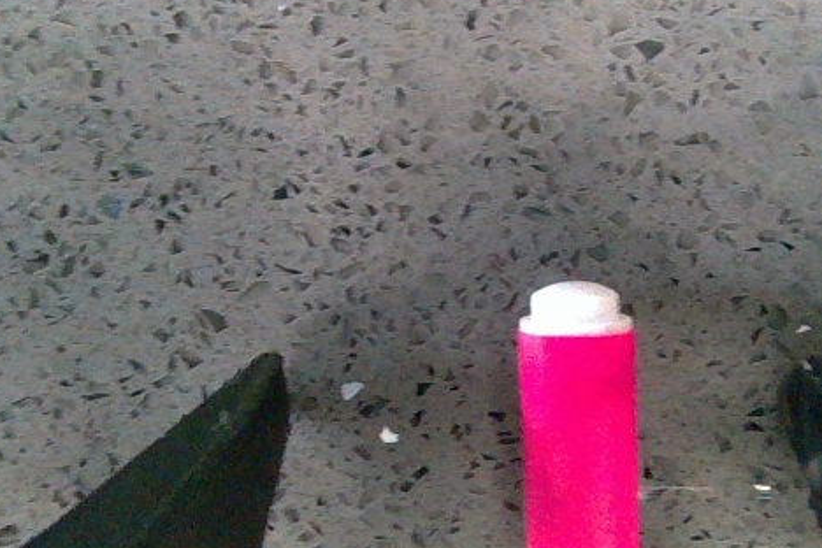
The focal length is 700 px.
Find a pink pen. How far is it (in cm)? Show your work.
Pixel: (576, 334)
Endpoints: (524, 459), (637, 456)
Span in pixels = √((637 - 524)² + (459 - 456)²) = 113 px
Actual span ≈ 1.4 cm
Depth = focal length × actual span / span in pixels = 700 × 1.4 / 113 = 8.7 cm
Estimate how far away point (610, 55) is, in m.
0.102
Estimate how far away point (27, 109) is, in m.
0.108
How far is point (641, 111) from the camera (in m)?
0.102
